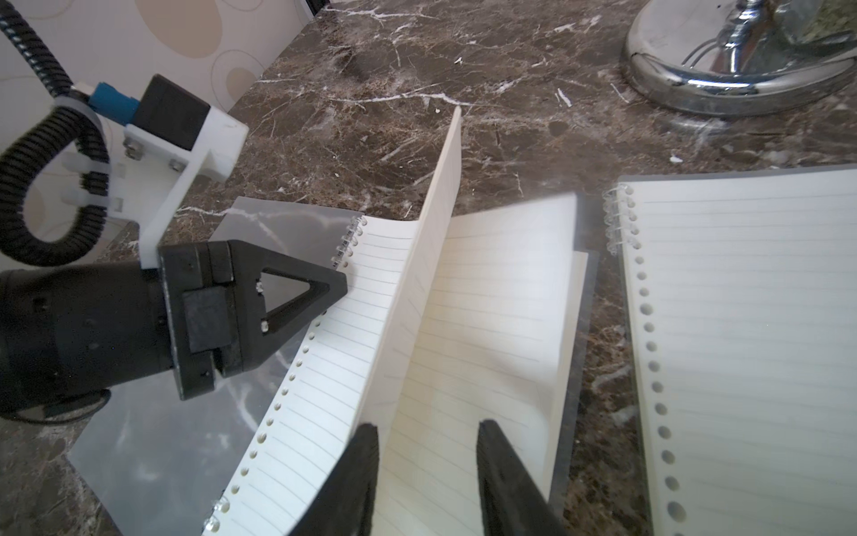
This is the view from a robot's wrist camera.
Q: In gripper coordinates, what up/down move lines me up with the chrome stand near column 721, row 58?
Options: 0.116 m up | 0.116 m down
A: 0.116 m up
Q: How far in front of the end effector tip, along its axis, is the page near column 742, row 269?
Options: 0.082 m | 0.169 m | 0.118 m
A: 0.082 m
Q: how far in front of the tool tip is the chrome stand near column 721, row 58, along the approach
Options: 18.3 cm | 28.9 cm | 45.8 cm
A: 18.3 cm
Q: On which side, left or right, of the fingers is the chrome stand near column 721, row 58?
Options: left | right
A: right
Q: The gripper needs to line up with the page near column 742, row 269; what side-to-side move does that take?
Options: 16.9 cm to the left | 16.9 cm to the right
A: 16.9 cm to the right
